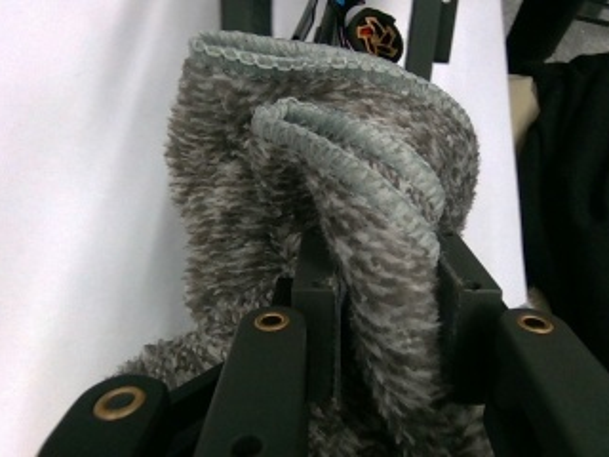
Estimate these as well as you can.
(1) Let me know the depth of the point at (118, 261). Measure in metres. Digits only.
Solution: 0.180
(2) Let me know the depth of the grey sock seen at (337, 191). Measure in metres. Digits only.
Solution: 0.080
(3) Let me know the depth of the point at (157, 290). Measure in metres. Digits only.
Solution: 0.178
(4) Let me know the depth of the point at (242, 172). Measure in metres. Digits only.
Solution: 0.101
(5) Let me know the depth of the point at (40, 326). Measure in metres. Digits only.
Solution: 0.171
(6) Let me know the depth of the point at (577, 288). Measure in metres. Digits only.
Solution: 0.249
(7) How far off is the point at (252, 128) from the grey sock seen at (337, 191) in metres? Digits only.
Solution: 0.026
